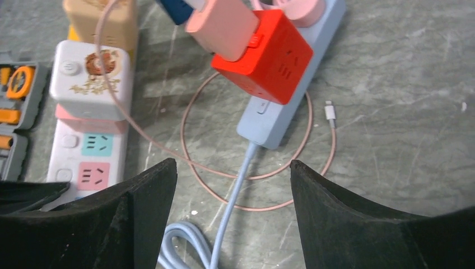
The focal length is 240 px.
1. For a person standing opposite the camera and facing it, which side of the white plug located at (89, 75) is the blue strip located at (268, 126) on from their point of view, right or left?
left
2. If someone pokes the left side of the blue strip located at (268, 126) from the camera's perspective, does it slide farther or closer with respect to the white plug located at (89, 75)?
farther
3. Measuring distance in pixels from the image's bottom edge, which of the white plug located at (89, 75) or the blue strip located at (268, 126) is farther?
the white plug
